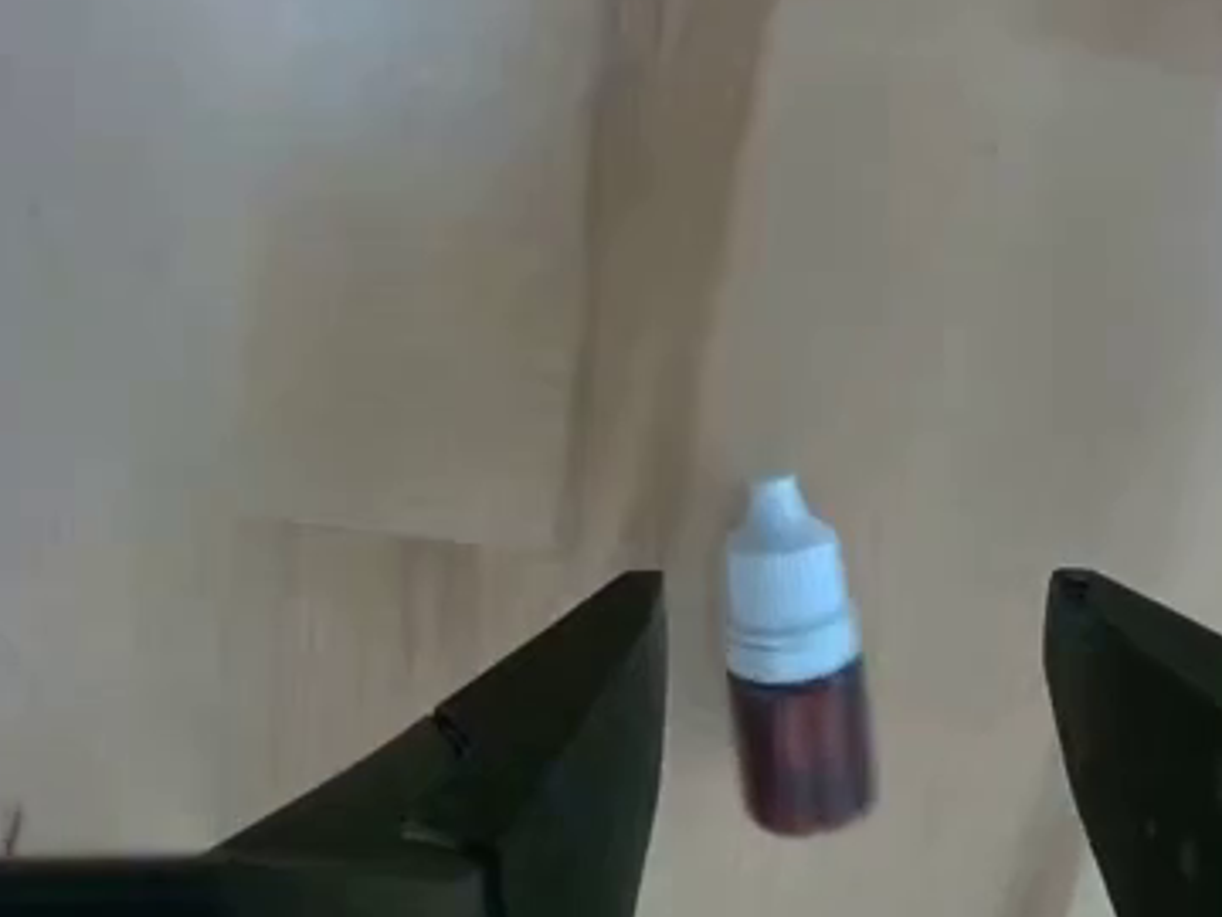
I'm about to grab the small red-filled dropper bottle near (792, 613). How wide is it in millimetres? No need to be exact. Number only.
17
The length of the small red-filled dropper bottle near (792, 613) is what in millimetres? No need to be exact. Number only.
47
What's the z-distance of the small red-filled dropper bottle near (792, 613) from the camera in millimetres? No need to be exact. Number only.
141
